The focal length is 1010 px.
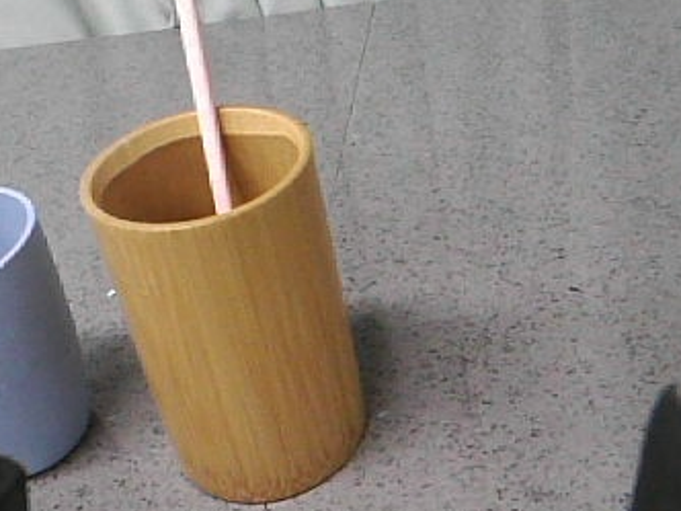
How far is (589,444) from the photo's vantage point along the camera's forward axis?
38.6 centimetres

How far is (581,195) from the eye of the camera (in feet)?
1.697

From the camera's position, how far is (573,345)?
0.430 meters

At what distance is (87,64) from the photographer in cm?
76.8

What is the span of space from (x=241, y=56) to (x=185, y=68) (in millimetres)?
41

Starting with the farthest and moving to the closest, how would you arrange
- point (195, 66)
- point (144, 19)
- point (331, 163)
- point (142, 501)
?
1. point (144, 19)
2. point (331, 163)
3. point (142, 501)
4. point (195, 66)

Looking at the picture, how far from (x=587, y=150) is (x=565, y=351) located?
0.525 ft

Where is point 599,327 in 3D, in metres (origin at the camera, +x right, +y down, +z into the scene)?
(0.111, 0.031, 0.437)

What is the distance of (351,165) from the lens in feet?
1.905

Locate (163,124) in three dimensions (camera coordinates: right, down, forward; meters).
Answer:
(-0.067, -0.049, 0.376)

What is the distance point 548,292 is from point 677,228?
74mm

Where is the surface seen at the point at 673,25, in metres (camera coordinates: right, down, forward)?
(0.210, -0.145, 0.647)

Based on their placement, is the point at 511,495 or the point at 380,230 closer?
the point at 511,495

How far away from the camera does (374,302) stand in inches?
18.73

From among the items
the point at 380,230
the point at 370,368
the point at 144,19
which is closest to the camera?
the point at 370,368

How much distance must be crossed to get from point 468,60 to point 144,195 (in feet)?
1.127

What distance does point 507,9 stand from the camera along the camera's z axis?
711mm

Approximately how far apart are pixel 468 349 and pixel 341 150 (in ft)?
0.639

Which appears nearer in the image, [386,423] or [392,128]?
[386,423]

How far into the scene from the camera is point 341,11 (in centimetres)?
76.4

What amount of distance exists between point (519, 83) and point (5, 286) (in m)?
0.368

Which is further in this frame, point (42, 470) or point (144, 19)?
point (144, 19)

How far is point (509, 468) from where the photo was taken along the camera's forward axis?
383 mm
